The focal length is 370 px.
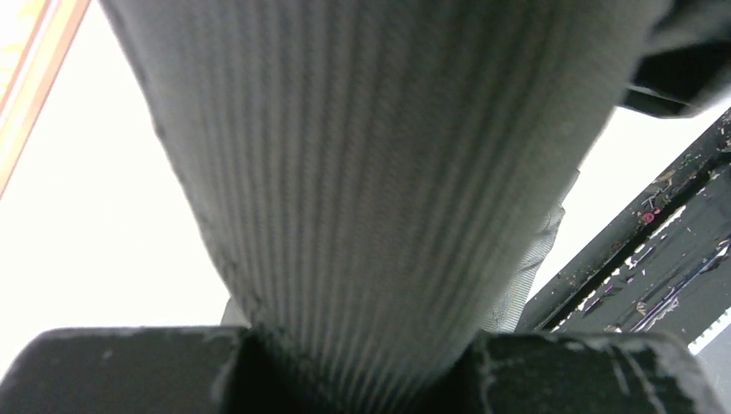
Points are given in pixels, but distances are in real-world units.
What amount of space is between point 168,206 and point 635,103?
1.208 ft

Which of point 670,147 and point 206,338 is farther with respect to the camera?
point 670,147

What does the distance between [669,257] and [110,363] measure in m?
0.476

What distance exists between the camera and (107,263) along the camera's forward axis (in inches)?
14.04

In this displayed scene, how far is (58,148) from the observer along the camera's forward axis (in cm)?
34.4

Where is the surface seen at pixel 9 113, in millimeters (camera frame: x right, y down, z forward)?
(-309, -81, 315)

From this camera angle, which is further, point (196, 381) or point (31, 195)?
point (31, 195)

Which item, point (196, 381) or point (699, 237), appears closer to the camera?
point (196, 381)

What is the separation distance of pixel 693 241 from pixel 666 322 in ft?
0.283

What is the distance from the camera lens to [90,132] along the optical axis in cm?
34.5

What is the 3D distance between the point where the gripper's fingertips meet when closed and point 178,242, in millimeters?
279

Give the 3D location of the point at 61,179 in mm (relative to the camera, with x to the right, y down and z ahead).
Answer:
(-292, -27, 347)

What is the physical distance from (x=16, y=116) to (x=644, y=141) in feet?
1.916

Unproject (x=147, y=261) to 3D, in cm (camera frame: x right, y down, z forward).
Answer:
(-21.7, 5.2, 35.9)

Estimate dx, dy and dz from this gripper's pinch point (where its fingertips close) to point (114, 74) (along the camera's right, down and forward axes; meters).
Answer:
(-0.236, -0.142, 0.192)

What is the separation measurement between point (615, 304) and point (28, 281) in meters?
0.581

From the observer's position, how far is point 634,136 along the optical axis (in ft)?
1.205

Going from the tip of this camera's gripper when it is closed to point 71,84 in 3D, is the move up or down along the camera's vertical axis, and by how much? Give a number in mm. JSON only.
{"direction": "up", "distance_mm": 132}

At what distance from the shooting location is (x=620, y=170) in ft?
1.214

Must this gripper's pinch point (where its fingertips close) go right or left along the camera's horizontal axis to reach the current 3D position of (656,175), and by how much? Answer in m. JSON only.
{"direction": "right", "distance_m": 0.289}

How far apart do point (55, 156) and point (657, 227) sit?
59.2 cm

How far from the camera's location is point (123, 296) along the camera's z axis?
0.360 meters

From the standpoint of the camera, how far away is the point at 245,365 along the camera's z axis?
32mm

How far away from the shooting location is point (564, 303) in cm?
37.9

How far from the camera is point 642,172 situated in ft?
1.218
